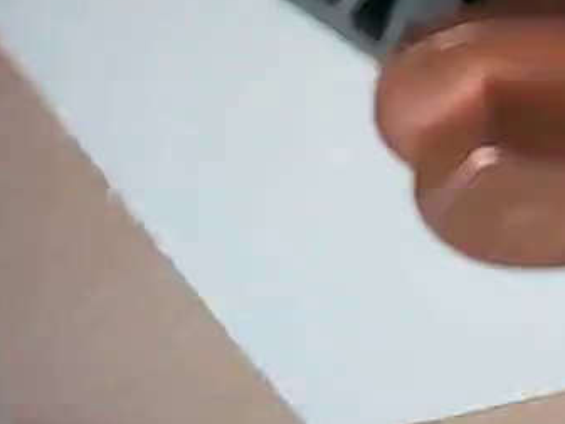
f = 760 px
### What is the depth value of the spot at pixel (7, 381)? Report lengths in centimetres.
around 27 centimetres

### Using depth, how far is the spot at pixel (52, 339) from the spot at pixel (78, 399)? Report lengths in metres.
around 0.02 metres

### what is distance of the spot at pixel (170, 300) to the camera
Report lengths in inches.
around 10 inches

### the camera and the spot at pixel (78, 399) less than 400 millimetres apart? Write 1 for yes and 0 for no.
1

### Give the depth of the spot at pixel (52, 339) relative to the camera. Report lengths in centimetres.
around 27 centimetres

